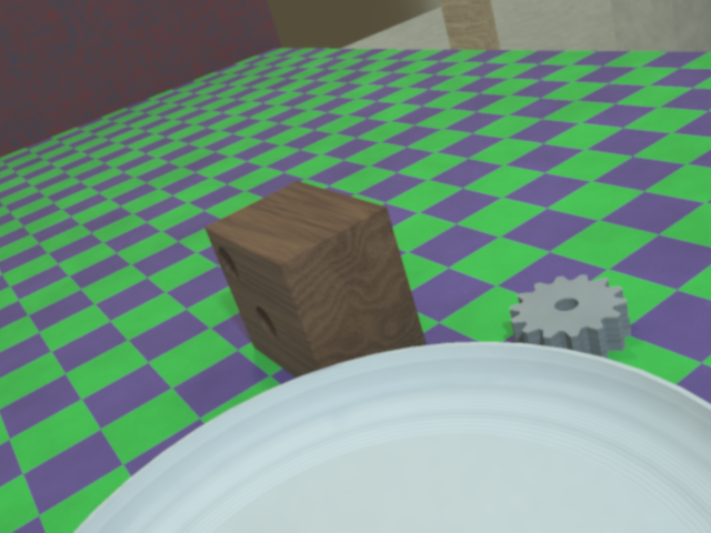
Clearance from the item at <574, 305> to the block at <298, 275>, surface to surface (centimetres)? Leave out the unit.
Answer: 3.9
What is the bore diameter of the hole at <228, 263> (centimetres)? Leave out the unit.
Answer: 1.7
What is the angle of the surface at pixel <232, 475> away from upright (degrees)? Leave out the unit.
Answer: 59
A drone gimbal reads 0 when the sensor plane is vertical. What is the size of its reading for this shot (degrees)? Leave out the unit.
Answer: 25
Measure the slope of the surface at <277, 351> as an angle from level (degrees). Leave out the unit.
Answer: 90
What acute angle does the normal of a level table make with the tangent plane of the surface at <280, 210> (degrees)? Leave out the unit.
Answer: 90
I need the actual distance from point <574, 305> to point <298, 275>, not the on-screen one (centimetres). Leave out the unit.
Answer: 11.0
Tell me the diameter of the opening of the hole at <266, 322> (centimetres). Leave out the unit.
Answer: 1.6
